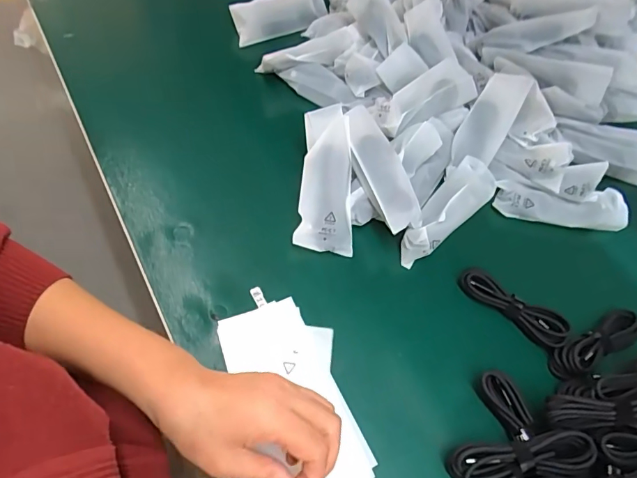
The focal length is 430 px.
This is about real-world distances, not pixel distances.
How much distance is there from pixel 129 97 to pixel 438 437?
761 millimetres

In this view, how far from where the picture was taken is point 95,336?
0.31 metres

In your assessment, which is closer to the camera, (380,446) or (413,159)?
(380,446)

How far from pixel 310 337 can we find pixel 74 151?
6.235 feet

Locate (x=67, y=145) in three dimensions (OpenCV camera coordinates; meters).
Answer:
(-1.091, -0.405, 1.880)

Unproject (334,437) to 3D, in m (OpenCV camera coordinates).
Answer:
(0.011, 0.138, 0.300)

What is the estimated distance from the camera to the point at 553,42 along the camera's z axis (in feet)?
1.93

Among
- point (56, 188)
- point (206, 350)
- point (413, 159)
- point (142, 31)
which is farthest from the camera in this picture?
point (56, 188)

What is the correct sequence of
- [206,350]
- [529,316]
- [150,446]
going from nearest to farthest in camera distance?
[150,446] → [206,350] → [529,316]

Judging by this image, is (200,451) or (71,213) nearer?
(200,451)

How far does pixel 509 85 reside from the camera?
512 mm

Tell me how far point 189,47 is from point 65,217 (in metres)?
1.65

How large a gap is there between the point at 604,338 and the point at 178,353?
0.39 meters

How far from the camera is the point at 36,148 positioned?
191.5 cm

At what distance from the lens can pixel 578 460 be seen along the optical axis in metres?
0.34

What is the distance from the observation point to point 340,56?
560mm

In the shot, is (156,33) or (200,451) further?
(156,33)

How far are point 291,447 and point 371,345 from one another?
0.15 metres

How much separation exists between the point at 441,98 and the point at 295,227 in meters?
0.24

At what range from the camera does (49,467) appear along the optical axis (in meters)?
0.20

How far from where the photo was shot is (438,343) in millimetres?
418

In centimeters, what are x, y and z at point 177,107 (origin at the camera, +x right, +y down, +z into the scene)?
(-26.8, -25.0, 82.0)

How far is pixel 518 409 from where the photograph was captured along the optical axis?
372 millimetres
